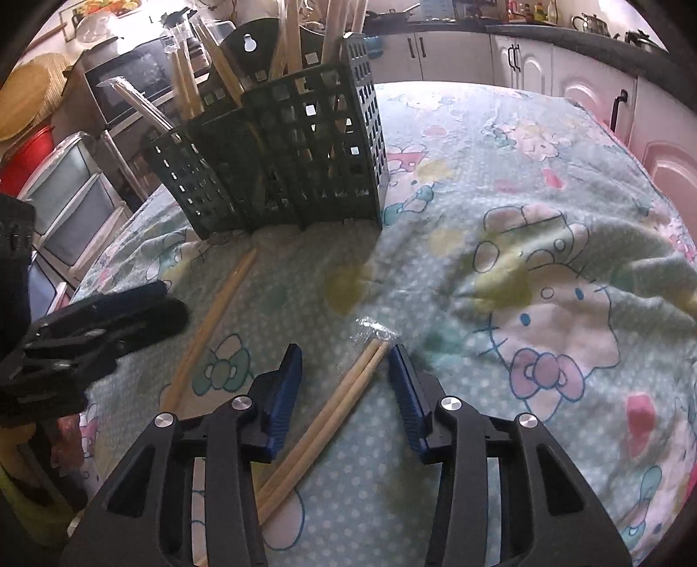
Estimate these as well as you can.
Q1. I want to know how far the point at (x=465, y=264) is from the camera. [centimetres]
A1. 13.5 centimetres

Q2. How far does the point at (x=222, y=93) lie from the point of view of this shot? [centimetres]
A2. 16.9 centimetres

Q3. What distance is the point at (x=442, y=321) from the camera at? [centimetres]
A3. 12.3 centimetres

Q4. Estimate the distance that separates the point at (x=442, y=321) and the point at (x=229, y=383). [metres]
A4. 0.117 metres

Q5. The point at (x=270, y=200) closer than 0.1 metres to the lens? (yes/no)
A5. No

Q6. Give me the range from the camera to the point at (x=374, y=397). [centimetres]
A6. 11.0 centimetres

